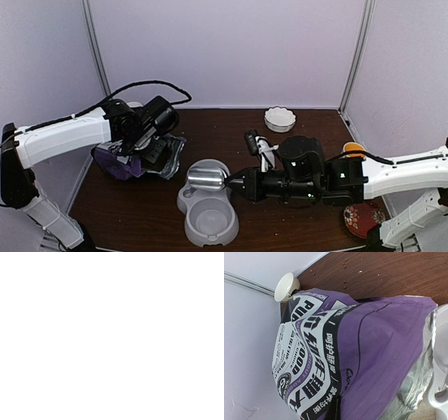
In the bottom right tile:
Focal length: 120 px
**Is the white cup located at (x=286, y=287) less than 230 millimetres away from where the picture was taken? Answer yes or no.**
No

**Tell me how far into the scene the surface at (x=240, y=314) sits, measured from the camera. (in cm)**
34.2 centimetres

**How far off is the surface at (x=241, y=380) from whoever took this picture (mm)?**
283 millimetres

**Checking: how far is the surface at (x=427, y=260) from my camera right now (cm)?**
20.0 centimetres

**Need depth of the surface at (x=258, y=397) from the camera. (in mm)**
309 millimetres

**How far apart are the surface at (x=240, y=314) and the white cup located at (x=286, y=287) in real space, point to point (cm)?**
21.9 centimetres

